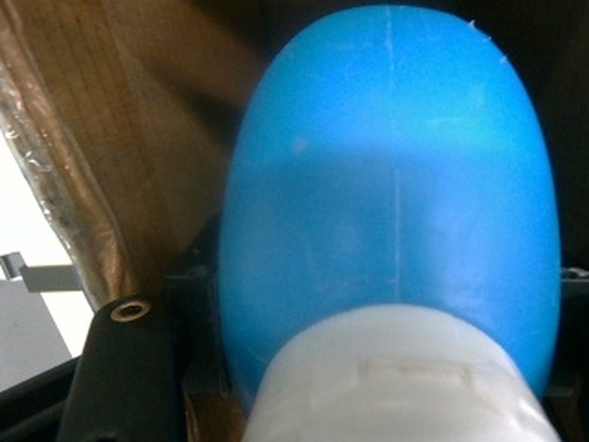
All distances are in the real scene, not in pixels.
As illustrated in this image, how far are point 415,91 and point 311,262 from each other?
0.03m

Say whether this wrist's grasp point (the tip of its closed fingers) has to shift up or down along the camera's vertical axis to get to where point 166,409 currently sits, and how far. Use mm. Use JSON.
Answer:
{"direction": "down", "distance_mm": 18}

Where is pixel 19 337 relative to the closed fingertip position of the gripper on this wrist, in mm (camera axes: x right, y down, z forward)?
(-831, 339, 1129)

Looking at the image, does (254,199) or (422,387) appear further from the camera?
(254,199)

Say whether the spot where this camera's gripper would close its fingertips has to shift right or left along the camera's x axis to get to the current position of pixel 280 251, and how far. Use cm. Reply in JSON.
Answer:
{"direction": "left", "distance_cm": 2.0}

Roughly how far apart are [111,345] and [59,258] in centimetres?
27.1

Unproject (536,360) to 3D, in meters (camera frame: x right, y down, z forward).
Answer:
(0.043, 0.025, 0.068)

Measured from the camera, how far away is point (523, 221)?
6.6 cm

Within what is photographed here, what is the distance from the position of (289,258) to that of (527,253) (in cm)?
4.1

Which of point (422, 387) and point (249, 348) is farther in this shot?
point (249, 348)

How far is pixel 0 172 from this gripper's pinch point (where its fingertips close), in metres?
0.27

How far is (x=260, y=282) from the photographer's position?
2.77 inches

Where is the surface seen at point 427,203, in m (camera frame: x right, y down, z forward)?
(0.022, -0.003, 0.063)

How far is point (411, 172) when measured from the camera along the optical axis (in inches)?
2.50

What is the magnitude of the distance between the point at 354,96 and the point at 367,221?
2.1 cm

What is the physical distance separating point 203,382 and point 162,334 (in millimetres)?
21

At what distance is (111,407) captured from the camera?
0.06 m

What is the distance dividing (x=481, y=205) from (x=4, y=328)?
1.50 metres

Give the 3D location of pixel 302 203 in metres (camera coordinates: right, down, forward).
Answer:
(0.002, -0.003, 0.067)

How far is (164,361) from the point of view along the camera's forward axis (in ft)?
0.20

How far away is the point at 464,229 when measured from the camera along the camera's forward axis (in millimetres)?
64

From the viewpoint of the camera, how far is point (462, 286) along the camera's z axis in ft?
0.21

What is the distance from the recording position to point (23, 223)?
29.2 centimetres

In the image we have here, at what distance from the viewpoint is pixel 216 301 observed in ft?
0.26
